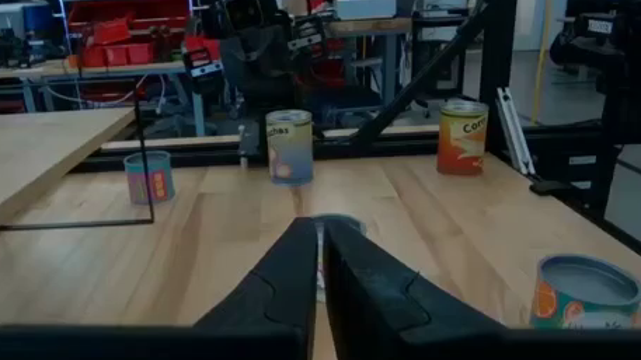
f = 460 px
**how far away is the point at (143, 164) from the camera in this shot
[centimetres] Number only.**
58.6

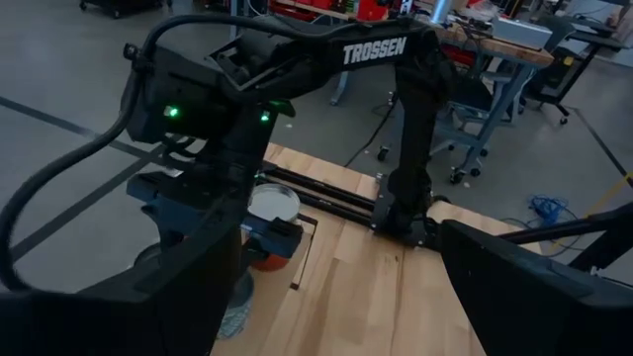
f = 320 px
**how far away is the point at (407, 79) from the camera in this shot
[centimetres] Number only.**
44.3

